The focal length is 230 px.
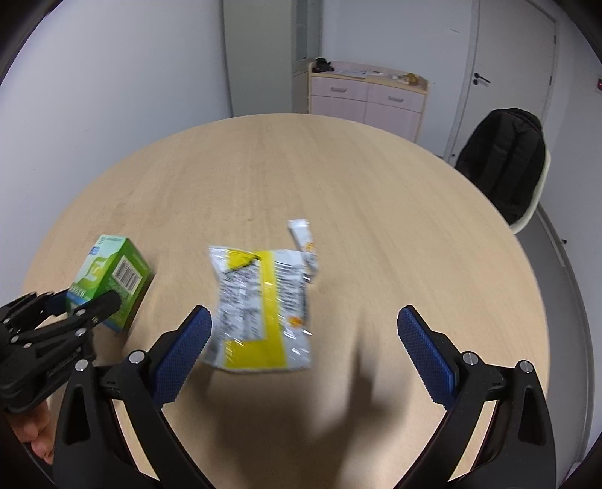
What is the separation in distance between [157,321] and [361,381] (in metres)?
0.174

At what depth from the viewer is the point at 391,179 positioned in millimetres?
299

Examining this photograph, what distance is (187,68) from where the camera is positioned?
0.755 m

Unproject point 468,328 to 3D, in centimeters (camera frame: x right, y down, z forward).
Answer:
(14.2, 7.3, 15.8)

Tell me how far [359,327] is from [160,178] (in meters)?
0.368

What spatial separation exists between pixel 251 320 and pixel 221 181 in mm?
218

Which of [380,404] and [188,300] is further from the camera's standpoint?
[188,300]

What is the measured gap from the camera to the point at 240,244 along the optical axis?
0.734ft

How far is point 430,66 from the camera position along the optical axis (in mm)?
1231

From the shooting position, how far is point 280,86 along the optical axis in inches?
39.41

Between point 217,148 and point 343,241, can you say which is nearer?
point 343,241

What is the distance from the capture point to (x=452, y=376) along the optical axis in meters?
0.058

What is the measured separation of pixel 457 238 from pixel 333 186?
0.543 feet

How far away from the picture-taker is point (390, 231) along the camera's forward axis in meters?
0.234

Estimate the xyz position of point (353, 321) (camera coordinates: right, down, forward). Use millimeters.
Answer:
(37, 59, 171)

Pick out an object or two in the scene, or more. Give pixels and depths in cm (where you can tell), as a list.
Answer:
- small white sachet [305,241]: 20.9 cm
- pink dresser [365,98]: 125.9 cm
- black backpack [504,166]
- white door [512,68]
- box [109,271]: 13.8 cm

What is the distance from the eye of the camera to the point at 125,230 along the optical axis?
242 mm

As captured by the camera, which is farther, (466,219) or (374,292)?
(466,219)
